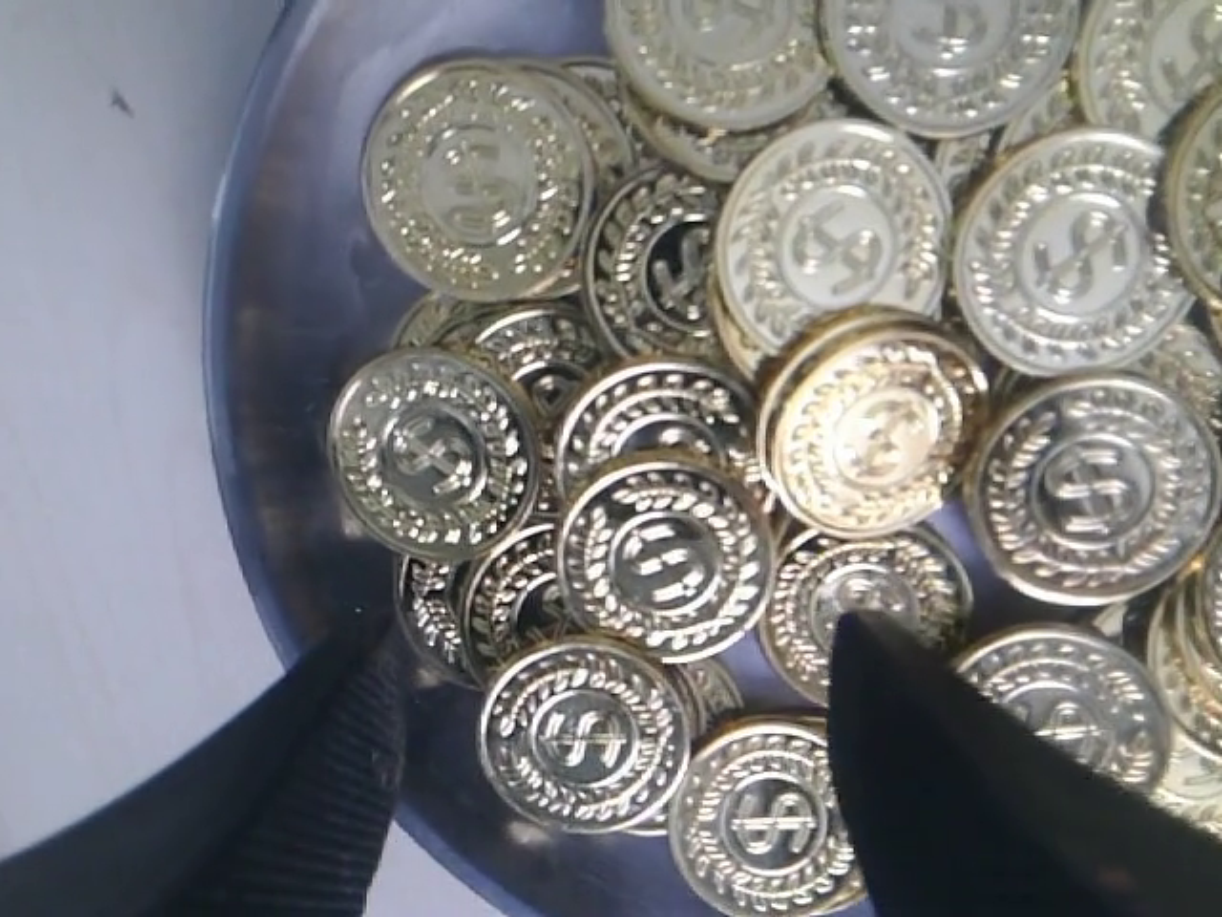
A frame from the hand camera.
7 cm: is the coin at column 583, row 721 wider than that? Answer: No
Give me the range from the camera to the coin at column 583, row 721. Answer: It's roughly 15.2 cm from the lens.
